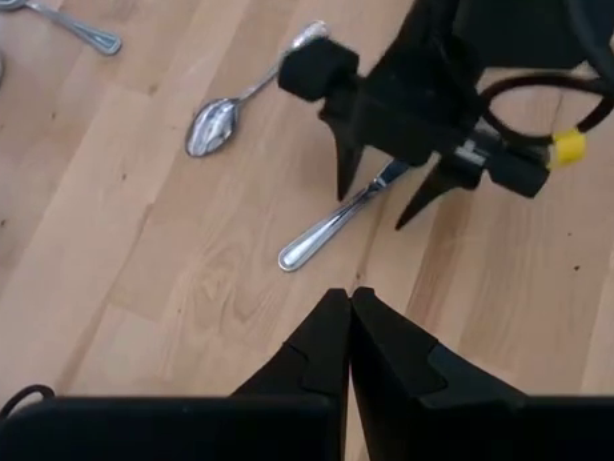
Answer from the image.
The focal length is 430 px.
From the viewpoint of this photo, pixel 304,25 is 16.5 inches away.
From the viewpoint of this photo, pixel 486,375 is 2.5 inches away.
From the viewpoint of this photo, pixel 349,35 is 16.3 inches away.
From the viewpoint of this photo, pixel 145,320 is 14.1 inches away.
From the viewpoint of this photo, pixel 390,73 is 8.8 inches away.
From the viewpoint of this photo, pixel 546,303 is 13.5 inches away.
